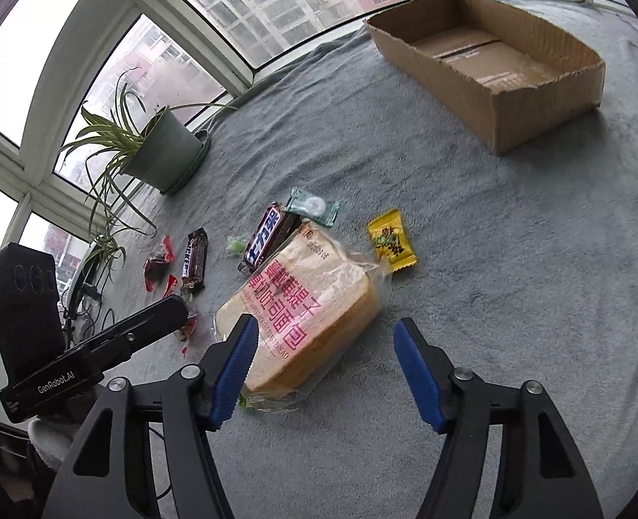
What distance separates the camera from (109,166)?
319mm

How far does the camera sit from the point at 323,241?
0.554ft

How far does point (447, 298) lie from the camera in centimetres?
15.2

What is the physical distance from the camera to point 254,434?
0.589 ft

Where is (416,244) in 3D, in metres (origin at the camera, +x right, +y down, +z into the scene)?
(0.068, -0.010, 0.175)

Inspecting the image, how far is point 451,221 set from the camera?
0.17 metres

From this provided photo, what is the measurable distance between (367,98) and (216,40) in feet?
1.10

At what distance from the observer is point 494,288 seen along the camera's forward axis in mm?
138

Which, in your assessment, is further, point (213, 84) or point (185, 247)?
point (213, 84)

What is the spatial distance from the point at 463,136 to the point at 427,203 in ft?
0.25

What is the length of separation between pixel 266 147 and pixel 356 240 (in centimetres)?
19.9

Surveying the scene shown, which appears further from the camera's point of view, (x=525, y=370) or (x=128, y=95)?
(x=128, y=95)

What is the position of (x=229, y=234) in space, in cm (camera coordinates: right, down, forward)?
(-10.2, -2.8, 28.7)

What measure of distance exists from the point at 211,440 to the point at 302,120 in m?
0.38

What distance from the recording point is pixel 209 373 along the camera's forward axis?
74 mm

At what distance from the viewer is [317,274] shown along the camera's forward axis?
0.16 meters

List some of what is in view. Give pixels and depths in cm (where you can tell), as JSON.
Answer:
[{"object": "open cardboard box", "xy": [492, 56]}, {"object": "yellow candy", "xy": [391, 240], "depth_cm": 17.8}]
